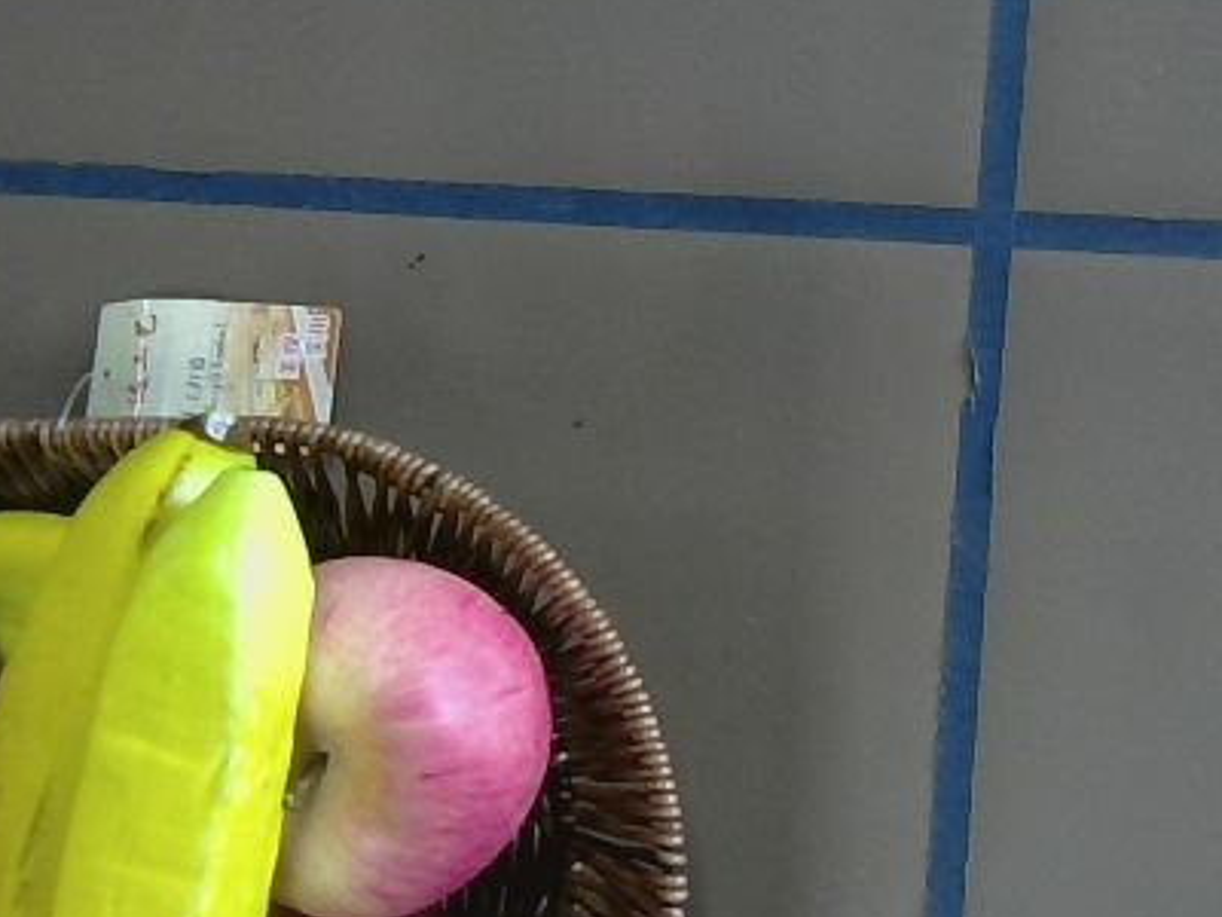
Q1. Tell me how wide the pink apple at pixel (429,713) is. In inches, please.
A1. 2.2 inches

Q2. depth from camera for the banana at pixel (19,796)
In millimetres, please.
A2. 295 millimetres

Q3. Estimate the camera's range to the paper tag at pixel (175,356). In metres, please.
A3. 0.394 metres

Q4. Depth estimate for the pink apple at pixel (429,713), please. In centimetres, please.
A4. 30.8 centimetres

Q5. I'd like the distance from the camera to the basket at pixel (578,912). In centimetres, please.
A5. 37.2 centimetres

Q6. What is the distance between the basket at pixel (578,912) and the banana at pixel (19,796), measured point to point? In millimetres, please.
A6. 140 millimetres

